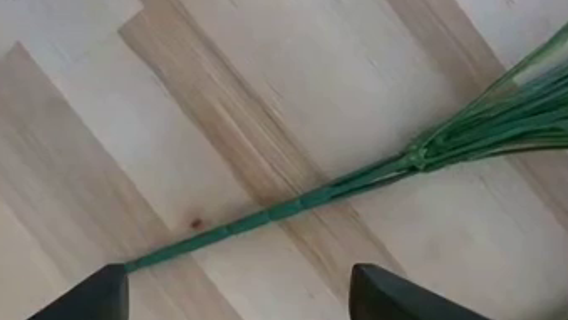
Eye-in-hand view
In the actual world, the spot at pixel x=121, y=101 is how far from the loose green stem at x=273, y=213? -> about 70 millimetres
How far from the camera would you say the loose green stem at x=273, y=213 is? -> about 203 millimetres
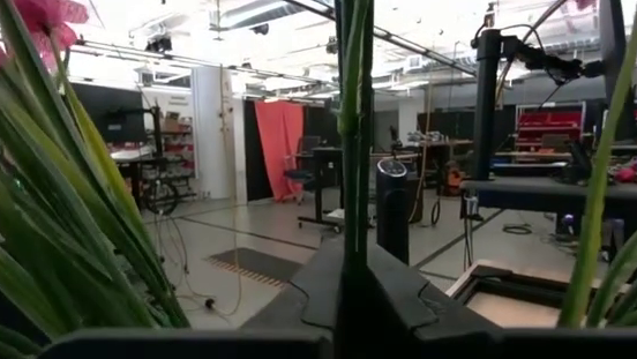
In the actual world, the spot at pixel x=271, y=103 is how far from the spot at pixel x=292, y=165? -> about 981 millimetres
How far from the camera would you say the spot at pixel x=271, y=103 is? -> about 5604 millimetres
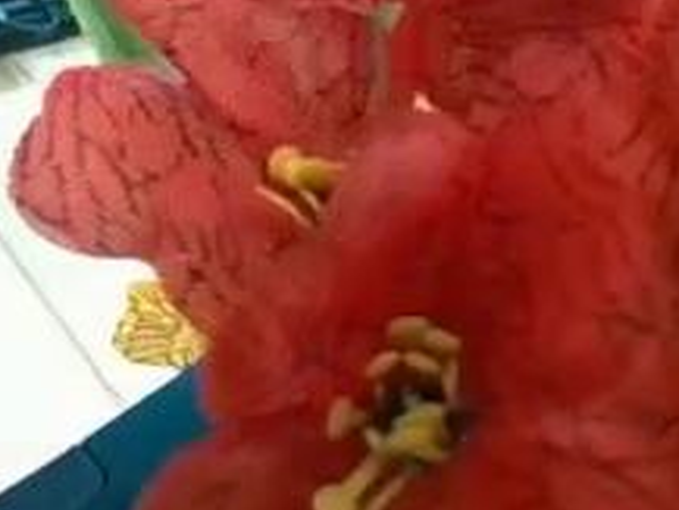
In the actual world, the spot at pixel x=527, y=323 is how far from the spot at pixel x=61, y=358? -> about 432 millimetres
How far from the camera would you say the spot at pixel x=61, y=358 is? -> about 474 millimetres
